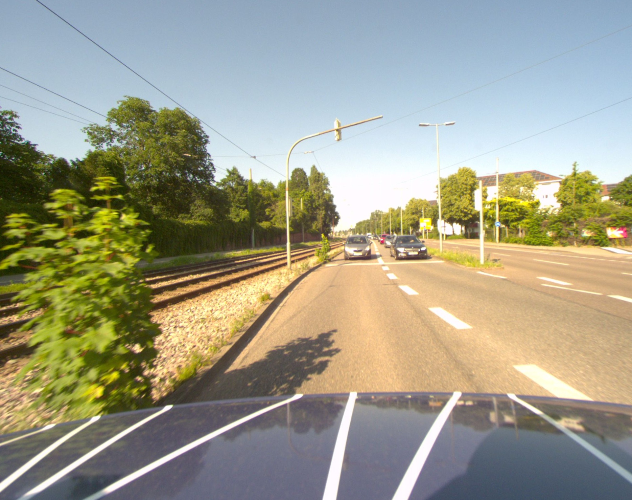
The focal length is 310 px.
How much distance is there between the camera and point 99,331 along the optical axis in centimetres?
207

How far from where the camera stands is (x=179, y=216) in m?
31.8

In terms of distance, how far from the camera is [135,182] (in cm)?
3158

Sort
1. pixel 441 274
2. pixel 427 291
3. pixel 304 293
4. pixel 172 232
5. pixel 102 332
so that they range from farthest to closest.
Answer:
pixel 172 232, pixel 441 274, pixel 304 293, pixel 427 291, pixel 102 332

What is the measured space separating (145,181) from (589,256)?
34254 mm

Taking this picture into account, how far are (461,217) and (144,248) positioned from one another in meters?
56.4

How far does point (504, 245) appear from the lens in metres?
32.5

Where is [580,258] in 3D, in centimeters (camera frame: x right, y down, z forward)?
(1567, 53, 1640)

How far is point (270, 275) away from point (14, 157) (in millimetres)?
14369

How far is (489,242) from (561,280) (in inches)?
1365

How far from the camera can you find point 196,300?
349 inches

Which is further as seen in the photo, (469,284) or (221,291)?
(221,291)

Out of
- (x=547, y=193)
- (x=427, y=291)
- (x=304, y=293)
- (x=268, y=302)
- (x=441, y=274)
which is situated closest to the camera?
(x=268, y=302)

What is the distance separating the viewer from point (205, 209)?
1230 inches

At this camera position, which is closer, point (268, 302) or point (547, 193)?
point (268, 302)

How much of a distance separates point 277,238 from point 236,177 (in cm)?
3037

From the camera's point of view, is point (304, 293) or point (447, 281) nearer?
point (304, 293)

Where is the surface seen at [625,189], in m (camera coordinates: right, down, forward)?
(65.50, -12.67, 56.94)

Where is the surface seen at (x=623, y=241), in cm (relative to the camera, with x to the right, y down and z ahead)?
(2346, -58, 2071)

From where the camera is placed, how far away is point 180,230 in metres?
26.2

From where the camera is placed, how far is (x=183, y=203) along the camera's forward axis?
31.1 meters

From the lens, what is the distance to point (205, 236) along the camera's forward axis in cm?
3017

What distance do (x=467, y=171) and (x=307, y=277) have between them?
61395 mm
